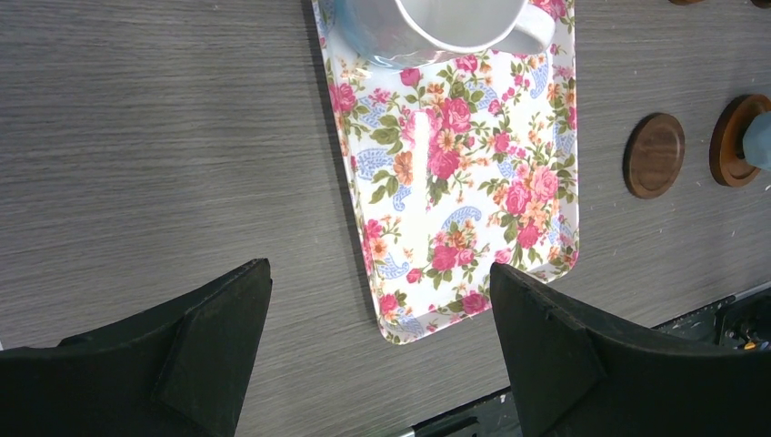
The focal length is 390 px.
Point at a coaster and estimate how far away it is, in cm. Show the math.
Position in the image: (654, 155)
Edge pixels: (643, 197), (664, 114)
Span in pixels = √((664 - 643)² + (197 - 114)²) = 86 px
Physical span ≈ 8.9 cm
Depth = focal length · physical span / span in pixels = 390 · 8.9 / 86 = 40.4 cm
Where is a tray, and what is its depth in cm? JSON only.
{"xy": [466, 204], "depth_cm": 32.9}
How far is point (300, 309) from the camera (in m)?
0.293
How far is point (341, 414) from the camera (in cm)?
32.8
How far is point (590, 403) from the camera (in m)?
0.077
